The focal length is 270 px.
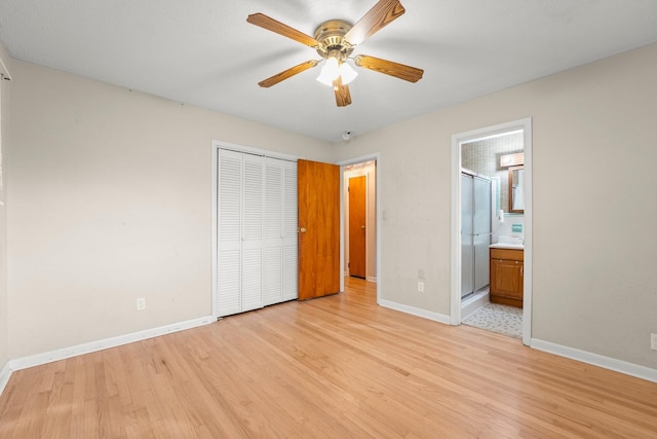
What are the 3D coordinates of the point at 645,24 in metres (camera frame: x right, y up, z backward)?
(2.09, 1.29, -1.81)

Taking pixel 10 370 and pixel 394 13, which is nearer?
pixel 394 13

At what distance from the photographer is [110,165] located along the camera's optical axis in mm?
2590

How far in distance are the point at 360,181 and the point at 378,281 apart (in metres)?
2.50

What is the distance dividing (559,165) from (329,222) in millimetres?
2862

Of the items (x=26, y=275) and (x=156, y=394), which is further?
(x=26, y=275)

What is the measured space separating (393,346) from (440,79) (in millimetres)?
2522

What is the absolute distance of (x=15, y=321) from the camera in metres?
2.17

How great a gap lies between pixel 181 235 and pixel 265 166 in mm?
1393

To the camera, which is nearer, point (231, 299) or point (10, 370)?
point (10, 370)

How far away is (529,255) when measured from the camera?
2.58 m

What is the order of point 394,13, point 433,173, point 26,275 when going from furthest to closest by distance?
1. point 433,173
2. point 26,275
3. point 394,13

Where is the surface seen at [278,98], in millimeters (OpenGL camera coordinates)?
(-527, 1281, -2893)

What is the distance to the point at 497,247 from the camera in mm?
3883

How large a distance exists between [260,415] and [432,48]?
2.78m

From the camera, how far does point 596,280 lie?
225 centimetres

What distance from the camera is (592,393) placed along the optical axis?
186cm

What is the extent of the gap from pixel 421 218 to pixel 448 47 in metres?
1.88

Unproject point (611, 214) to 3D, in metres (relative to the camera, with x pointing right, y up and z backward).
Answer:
(2.26, 0.04, -2.19)

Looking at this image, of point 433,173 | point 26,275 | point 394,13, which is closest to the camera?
point 394,13

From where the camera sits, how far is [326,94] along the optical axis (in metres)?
2.80

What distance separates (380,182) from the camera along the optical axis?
3846 mm

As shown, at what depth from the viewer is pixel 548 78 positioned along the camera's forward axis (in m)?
2.46
